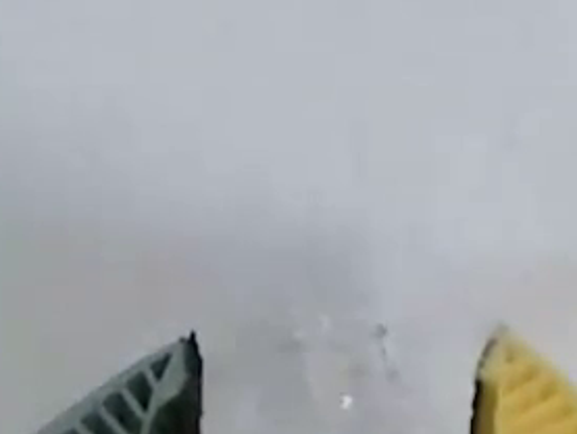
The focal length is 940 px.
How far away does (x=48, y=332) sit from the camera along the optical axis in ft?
0.519

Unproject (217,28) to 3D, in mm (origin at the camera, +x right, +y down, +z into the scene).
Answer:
(-12, -31, 155)

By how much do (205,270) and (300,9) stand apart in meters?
0.046

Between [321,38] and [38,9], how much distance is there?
0.157 ft

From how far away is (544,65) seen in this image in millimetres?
151

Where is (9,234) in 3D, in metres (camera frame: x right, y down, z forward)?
(-0.047, 0.003, 0.159)

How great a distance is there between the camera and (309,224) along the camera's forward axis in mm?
155

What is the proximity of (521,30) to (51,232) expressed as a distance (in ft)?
0.276

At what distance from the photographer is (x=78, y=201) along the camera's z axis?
15.7 cm

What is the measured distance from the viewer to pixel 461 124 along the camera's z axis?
15.2 centimetres

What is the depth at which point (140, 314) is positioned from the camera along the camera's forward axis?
0.515 feet

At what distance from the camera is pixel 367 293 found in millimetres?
154

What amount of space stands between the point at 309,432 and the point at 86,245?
4.9 centimetres

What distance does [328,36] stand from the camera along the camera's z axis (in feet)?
0.504

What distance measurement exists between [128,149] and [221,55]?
2.2cm

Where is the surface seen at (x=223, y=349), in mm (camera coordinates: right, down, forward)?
(-11, 22, 156)

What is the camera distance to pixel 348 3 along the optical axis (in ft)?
0.503

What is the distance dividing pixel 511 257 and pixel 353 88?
37 mm
